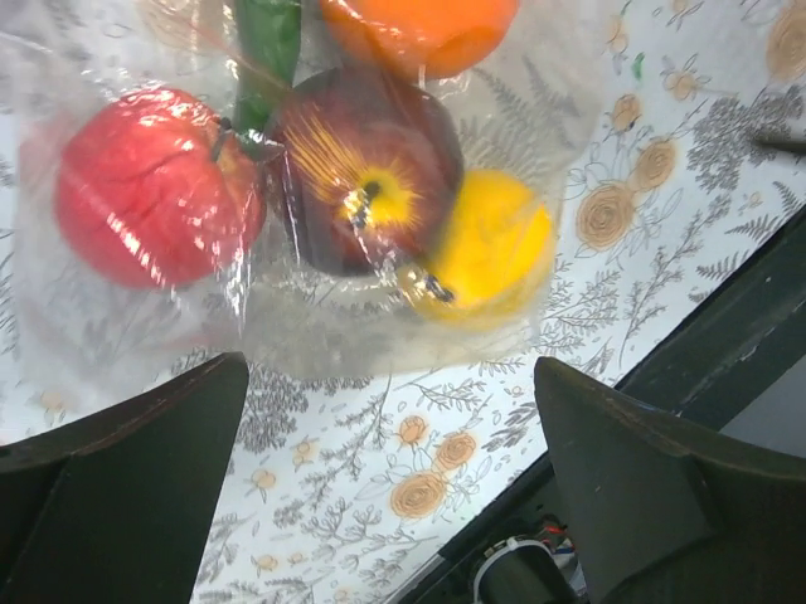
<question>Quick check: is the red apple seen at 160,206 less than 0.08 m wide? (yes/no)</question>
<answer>Yes.</answer>
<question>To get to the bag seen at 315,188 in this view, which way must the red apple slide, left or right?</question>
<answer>Right.</answer>
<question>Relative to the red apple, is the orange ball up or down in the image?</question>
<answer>Up.</answer>
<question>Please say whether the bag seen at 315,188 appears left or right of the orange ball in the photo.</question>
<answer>Left.</answer>
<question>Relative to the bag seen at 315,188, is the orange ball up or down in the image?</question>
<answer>Up.</answer>
